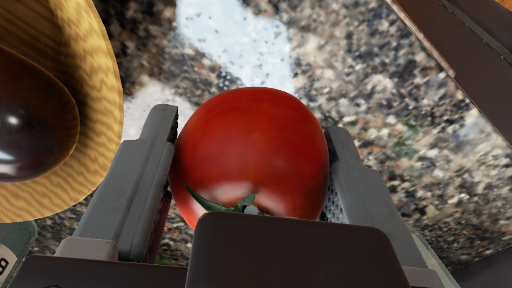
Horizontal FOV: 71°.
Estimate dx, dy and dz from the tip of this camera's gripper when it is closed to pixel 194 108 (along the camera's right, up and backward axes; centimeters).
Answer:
(-4.7, 2.8, -13.3)

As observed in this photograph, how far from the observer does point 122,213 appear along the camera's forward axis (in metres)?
0.093

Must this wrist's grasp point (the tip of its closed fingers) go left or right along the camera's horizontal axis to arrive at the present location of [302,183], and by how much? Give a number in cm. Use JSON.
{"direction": "right", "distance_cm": 1.8}

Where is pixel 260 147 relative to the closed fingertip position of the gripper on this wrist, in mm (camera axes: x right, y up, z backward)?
(4, -2, 45)

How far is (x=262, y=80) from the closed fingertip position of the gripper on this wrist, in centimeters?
12.4

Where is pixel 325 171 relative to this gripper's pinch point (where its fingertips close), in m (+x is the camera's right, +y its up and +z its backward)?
(0.028, -0.010, 0.030)

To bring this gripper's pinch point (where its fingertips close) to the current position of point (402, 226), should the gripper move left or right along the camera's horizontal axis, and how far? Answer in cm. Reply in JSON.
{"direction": "right", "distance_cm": 4.7}

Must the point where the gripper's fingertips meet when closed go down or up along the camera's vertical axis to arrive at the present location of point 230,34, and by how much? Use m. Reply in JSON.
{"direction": "up", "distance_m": 0.076}

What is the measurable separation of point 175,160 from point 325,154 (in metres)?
0.053

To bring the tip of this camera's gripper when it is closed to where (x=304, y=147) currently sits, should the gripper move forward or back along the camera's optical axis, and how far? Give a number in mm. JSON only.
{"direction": "back", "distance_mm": 39}

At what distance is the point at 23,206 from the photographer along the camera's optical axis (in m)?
0.269

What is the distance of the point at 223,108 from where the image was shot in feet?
0.406

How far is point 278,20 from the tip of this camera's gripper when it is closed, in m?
0.121

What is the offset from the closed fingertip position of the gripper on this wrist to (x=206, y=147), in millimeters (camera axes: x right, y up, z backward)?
(-13, -2, 42)

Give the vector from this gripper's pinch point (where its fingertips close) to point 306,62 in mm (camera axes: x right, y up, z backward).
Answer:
(40, 59, -104)

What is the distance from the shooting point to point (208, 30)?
25.0cm

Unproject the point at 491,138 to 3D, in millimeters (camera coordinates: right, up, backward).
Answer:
(196, 5, -299)

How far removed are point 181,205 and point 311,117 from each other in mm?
57

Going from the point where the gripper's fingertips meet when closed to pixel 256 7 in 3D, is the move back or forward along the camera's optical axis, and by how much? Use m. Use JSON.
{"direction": "forward", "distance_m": 0.080}

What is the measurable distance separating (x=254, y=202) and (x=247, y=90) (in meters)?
0.041
